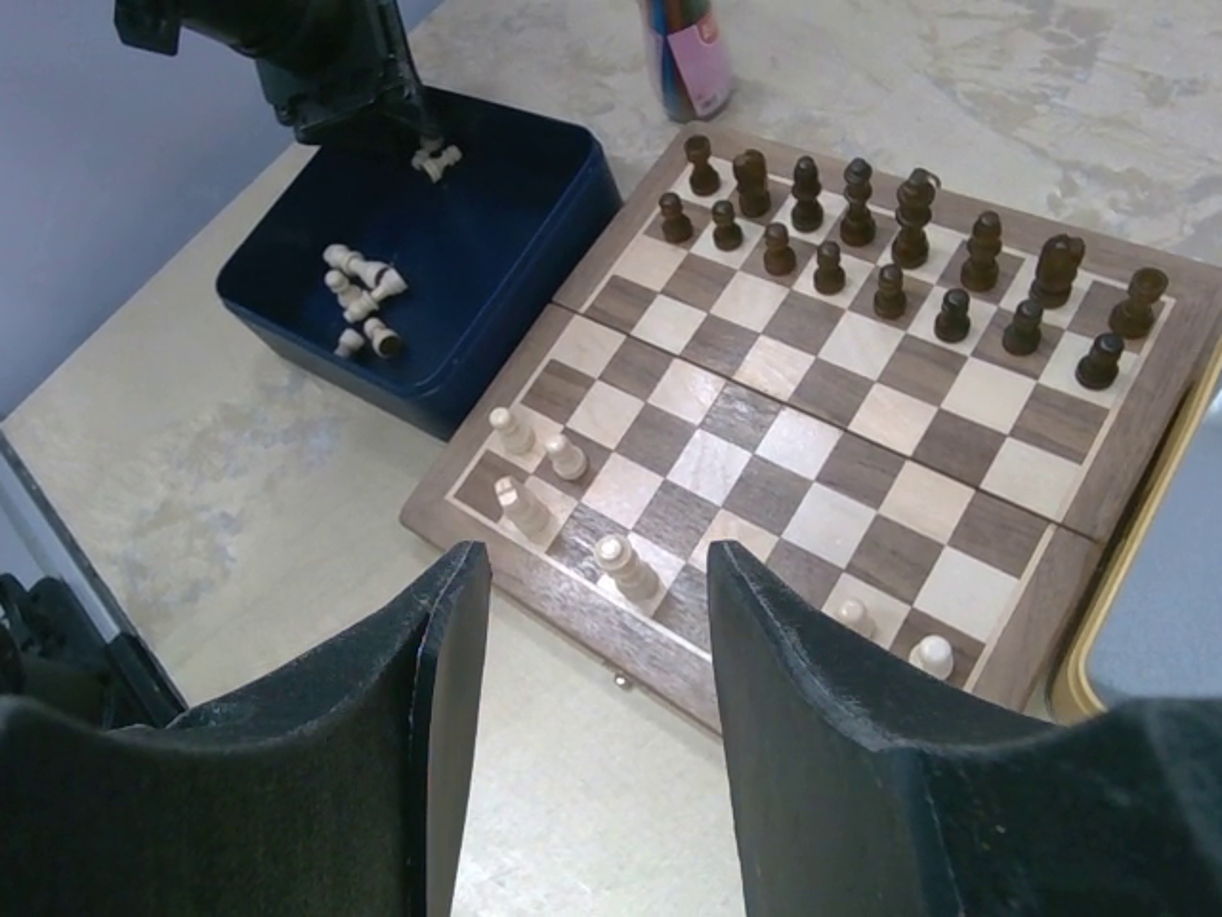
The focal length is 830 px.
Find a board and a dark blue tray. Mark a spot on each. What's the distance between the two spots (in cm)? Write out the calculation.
Board: at (913, 463), depth ≈ 36.0 cm
Dark blue tray: at (485, 234), depth ≈ 52.1 cm
Difference across the image ≈ 25.5 cm
Depth difference = 52.1 − 36.0 = 16.1 cm
Straight-line distance = √(difference across the image² + depth difference²) = √(25.5² + 16.1²) = 30.2 cm
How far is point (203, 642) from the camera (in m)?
0.46
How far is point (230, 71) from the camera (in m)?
0.60
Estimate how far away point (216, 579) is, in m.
0.47
